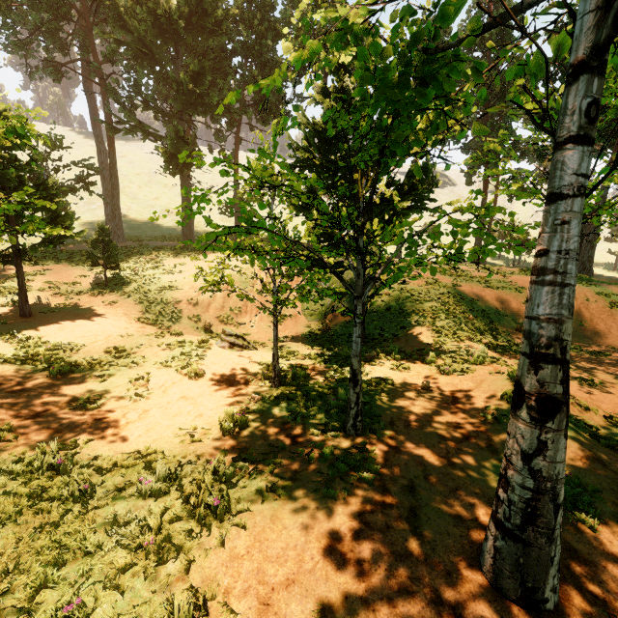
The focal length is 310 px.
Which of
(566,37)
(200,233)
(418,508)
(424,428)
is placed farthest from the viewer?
(200,233)

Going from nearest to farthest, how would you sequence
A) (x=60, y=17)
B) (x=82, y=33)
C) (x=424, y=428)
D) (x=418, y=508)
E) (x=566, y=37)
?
1. (x=566, y=37)
2. (x=418, y=508)
3. (x=424, y=428)
4. (x=60, y=17)
5. (x=82, y=33)

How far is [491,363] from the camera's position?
37.5ft

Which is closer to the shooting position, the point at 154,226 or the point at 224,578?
the point at 224,578

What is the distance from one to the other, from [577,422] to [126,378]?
12.8 m

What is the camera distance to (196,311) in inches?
686

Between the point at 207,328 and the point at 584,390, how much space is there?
638 inches

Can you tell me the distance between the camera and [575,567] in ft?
13.8

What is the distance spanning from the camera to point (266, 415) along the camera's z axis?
8.09m

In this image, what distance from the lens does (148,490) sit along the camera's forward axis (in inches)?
199

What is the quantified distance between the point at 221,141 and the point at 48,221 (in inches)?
820

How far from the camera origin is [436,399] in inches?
357

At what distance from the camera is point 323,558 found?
13.6 feet

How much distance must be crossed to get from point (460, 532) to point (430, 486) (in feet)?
3.06

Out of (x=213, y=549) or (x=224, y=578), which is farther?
(x=213, y=549)

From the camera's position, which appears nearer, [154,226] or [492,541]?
[492,541]

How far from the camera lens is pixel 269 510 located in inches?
195

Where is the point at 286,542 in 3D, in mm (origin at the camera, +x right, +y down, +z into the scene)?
(-322, 3314, 4391)

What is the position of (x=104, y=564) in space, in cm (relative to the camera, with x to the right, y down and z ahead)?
(-263, 329, 398)

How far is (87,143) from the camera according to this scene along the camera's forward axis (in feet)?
222

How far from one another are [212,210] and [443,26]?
51108 mm

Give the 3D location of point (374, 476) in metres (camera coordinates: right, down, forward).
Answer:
(1.19, 3.05, 5.63)

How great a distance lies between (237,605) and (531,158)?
5933 centimetres
